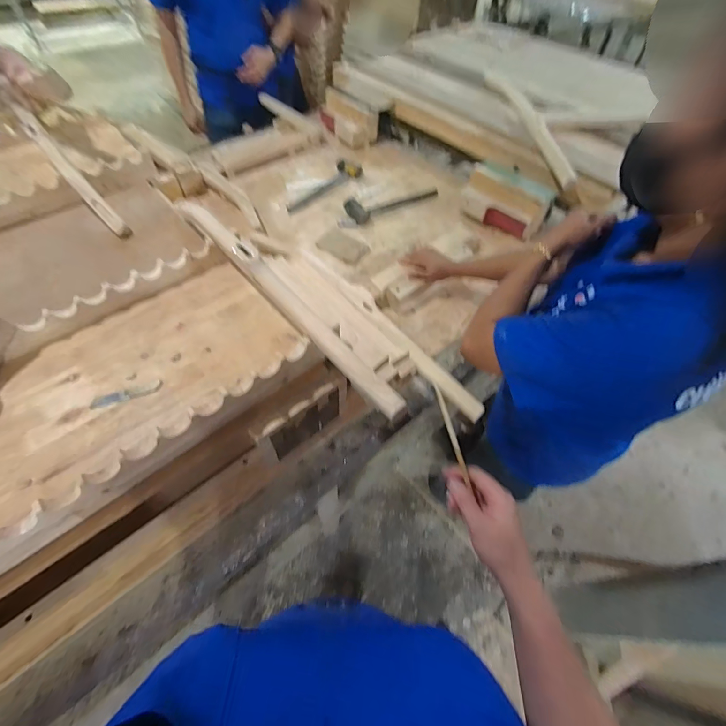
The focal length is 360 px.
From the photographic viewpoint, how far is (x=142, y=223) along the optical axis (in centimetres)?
87.5

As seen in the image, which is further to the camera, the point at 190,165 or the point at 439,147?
the point at 439,147

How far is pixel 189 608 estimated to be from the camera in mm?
585

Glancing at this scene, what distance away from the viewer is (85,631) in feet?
1.78

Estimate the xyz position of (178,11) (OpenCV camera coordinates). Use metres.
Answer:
(-0.697, -1.334, 1.381)

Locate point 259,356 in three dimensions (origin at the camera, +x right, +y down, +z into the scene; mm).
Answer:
(-181, -12, 639)

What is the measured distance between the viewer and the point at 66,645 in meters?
0.53

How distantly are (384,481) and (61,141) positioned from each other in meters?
1.49

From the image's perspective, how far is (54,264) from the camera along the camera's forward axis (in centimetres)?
77.0

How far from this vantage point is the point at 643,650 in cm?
89.9

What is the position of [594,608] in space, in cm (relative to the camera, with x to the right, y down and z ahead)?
(69.1, 73.2, 108.8)

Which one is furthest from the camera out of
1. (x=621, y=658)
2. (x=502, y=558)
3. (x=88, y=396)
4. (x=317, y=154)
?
(x=317, y=154)

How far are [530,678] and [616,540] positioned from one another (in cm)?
130.5

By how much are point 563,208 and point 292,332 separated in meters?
0.86

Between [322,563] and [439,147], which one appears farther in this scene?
[439,147]

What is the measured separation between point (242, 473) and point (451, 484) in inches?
15.13

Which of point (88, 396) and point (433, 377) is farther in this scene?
point (433, 377)

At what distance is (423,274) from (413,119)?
2.604 ft

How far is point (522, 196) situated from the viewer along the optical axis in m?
1.06

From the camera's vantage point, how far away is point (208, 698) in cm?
21.9

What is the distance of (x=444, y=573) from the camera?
4.210 feet

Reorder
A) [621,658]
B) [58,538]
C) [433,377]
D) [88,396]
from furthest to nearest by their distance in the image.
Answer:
[621,658], [433,377], [88,396], [58,538]

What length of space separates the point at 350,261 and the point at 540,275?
56.5cm
